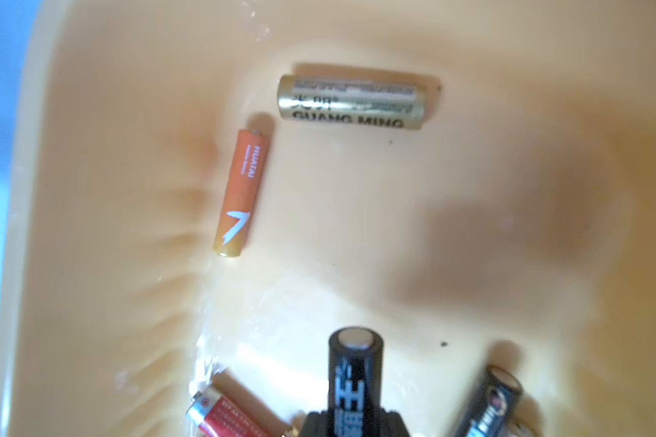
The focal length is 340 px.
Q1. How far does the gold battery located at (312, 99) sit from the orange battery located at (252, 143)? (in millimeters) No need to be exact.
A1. 25

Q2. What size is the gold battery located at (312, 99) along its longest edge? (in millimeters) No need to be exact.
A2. 47

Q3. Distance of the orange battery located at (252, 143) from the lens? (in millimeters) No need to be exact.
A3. 115

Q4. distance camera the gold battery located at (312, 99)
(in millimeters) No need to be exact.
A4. 109

